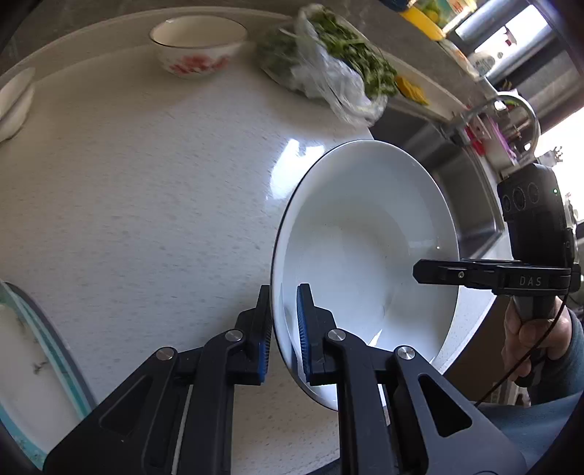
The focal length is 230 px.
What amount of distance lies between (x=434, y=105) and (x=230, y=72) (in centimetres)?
62.7

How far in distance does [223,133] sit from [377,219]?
0.17 m

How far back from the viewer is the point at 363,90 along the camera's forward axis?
0.735 ft

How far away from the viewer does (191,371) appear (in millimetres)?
59

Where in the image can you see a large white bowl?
(365, 256)

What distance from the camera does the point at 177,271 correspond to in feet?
0.52

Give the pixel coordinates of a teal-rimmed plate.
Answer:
(40, 365)

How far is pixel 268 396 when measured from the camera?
0.15 meters

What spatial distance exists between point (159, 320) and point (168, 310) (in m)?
0.01

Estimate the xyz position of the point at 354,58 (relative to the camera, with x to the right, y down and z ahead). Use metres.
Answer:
(0.089, -0.230, 0.210)

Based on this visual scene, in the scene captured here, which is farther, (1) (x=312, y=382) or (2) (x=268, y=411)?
(2) (x=268, y=411)

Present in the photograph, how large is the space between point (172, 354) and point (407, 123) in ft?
2.19

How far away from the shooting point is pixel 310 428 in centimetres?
15.4

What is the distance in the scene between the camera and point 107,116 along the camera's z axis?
16.0 centimetres

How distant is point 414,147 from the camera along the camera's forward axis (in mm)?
597

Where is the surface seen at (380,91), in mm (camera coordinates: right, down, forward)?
(133, -204, 245)

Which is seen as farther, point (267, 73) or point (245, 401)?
point (267, 73)

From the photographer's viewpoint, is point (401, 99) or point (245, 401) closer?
point (245, 401)

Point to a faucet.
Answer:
[536, 126]

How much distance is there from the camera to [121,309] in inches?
5.22
